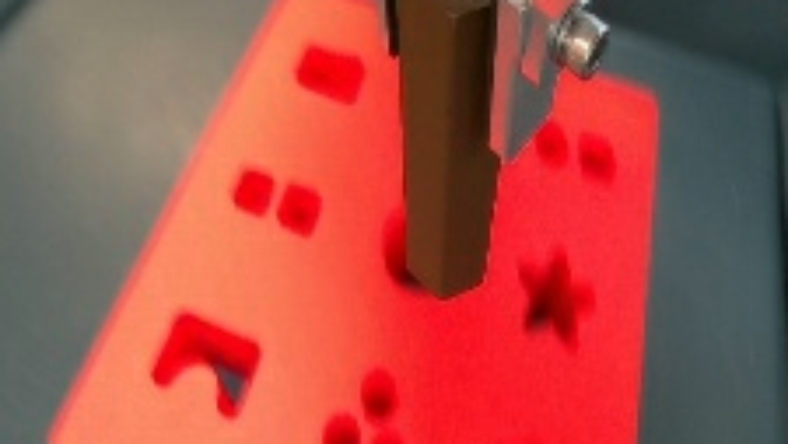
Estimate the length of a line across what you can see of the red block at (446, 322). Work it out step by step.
Real size: about 22.9 cm
Edge pixels: (175, 195), (634, 411)
Size in the image = sqrt((634 - 175)^2 + (411 - 195)^2) = 507 px
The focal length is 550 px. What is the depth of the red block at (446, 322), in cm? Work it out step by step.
Distance = focal length * real size / size in the image = 550 * 22.9 / 507 = 24.8 cm
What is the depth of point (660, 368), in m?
0.298
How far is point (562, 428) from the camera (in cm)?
23.1
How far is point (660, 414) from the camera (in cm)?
28.7
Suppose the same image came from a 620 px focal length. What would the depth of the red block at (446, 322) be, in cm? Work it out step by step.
Distance = focal length * real size / size in the image = 620 * 22.9 / 507 = 28.0 cm
